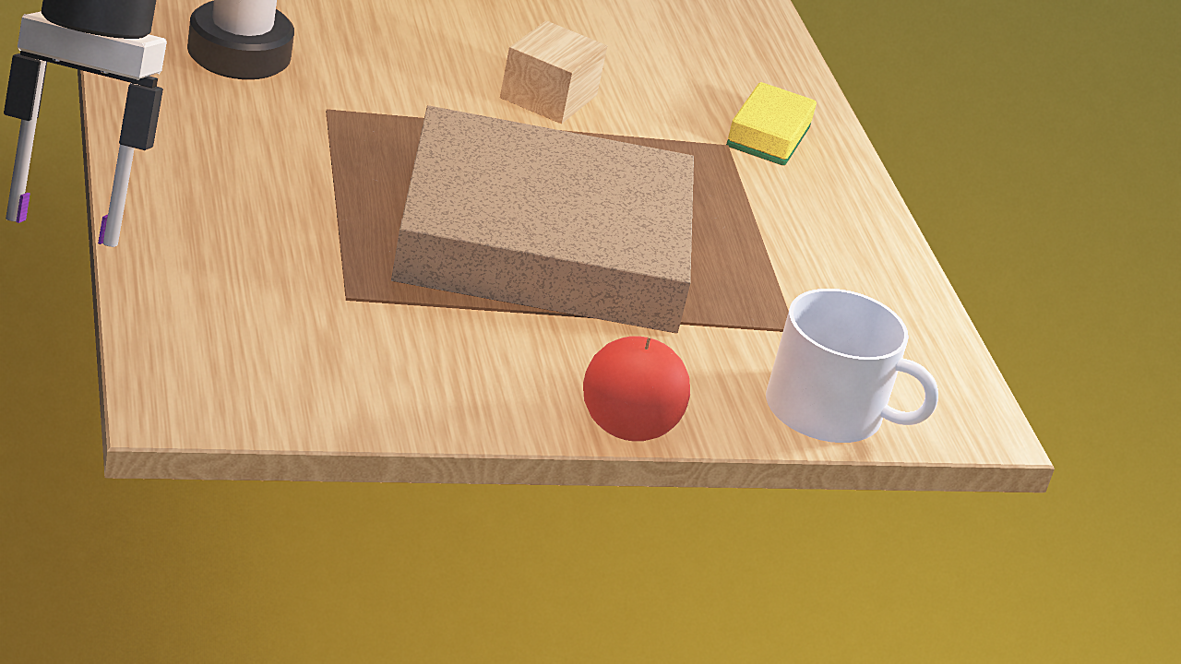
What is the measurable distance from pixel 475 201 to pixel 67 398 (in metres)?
0.932

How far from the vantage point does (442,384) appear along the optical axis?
1759 millimetres

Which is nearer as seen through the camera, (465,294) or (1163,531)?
(465,294)

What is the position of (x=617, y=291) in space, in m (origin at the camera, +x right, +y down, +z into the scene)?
(0.021, -0.031, 1.846)

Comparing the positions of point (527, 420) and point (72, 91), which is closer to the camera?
point (527, 420)

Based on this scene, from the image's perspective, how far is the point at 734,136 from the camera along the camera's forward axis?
212.3 cm

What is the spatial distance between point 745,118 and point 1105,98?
177.6 centimetres

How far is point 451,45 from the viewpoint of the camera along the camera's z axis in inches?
86.26

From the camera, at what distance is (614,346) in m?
1.722

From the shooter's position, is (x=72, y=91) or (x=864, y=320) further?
(x=72, y=91)

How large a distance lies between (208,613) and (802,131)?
2.573 ft

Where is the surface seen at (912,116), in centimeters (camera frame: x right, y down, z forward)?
(48.2, -32.3, 358.1)

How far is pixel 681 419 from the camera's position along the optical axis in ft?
5.835

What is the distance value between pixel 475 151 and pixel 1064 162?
180.1 cm

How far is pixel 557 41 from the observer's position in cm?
212.3

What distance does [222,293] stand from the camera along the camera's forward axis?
1801 millimetres

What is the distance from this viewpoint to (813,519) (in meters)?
2.723

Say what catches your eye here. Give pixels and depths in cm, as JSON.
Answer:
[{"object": "block", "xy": [553, 71], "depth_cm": 208.9}, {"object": "box", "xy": [548, 219], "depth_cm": 187.5}]
